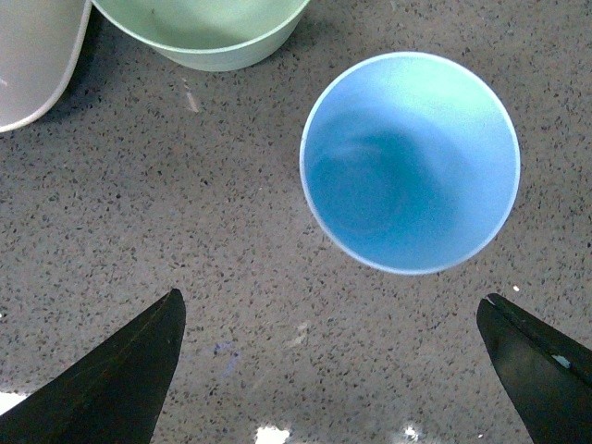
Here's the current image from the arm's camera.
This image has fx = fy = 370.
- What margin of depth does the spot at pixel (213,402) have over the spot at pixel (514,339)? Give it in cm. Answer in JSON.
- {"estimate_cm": 11.5}
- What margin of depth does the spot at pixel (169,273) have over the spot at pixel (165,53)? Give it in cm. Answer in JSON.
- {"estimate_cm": 3.2}
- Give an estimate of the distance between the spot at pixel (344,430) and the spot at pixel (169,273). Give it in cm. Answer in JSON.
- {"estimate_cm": 13.0}
